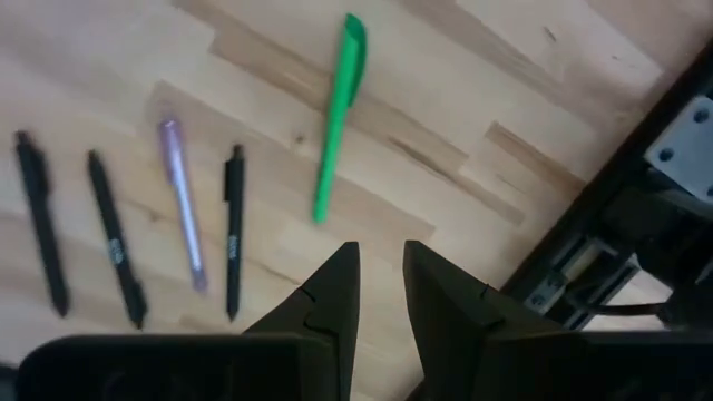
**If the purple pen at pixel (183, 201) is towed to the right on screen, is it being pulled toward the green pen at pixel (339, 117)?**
yes

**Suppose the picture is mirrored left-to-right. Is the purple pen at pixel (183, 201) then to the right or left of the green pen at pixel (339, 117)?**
right

